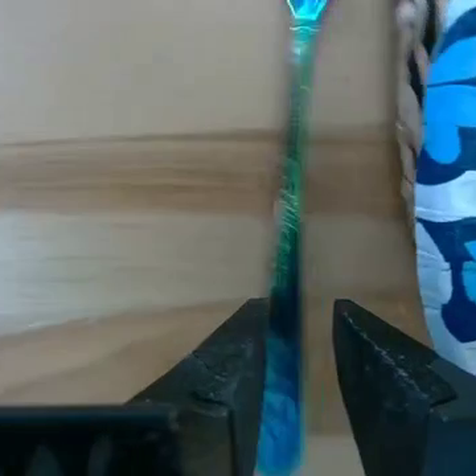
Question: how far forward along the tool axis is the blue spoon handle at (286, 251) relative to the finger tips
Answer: About 1 centimetre.

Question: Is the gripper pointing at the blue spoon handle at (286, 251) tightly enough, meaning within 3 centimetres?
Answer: Yes.

